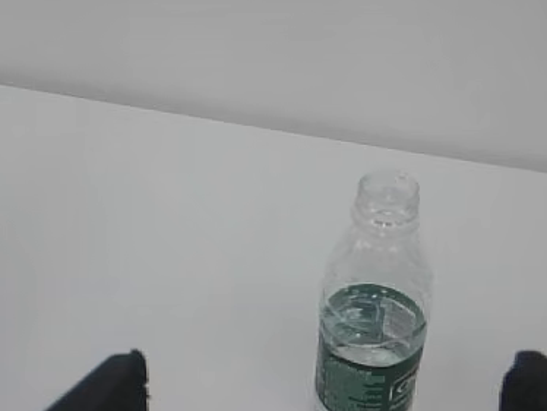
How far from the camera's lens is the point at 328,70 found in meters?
0.648

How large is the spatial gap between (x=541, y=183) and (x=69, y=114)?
432 millimetres

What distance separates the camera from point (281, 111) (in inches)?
27.16

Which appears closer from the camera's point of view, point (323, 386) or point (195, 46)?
point (323, 386)

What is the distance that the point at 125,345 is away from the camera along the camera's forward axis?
18.80 inches

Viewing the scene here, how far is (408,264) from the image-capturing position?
0.351m

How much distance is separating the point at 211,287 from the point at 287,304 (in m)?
0.057

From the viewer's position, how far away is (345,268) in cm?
35.6

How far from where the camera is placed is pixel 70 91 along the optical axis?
74.7 centimetres

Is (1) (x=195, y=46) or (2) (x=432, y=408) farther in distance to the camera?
(1) (x=195, y=46)

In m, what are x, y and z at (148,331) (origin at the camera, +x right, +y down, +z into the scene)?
(-0.083, 0.085, 0.487)

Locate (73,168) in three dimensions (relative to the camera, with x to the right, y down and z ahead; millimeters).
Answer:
(-168, -31, 624)

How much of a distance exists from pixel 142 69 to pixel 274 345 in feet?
1.127

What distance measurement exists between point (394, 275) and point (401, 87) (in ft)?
1.066

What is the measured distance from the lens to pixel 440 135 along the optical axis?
656 millimetres

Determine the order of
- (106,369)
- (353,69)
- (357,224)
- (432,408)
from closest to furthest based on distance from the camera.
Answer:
1. (106,369)
2. (357,224)
3. (432,408)
4. (353,69)

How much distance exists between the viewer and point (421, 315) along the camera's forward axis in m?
0.361

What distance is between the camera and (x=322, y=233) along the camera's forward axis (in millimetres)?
561

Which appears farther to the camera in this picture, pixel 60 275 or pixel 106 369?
pixel 60 275

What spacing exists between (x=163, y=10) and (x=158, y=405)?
368 mm

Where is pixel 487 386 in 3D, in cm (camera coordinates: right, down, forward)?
(13.7, 11.6, 44.9)

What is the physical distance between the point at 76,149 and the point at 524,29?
391mm

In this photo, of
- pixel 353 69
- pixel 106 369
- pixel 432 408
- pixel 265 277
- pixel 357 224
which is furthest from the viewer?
pixel 353 69
